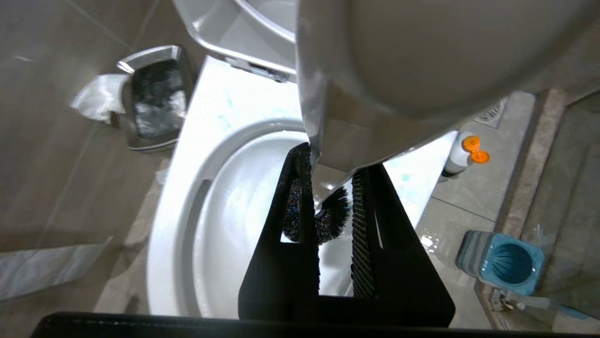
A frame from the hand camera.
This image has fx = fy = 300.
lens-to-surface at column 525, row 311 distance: 603 mm.
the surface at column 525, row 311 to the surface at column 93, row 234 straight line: 1031 mm.
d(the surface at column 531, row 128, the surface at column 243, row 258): 772 mm.
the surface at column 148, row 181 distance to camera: 917 mm.
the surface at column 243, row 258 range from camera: 574 mm.
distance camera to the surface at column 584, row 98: 676 mm.
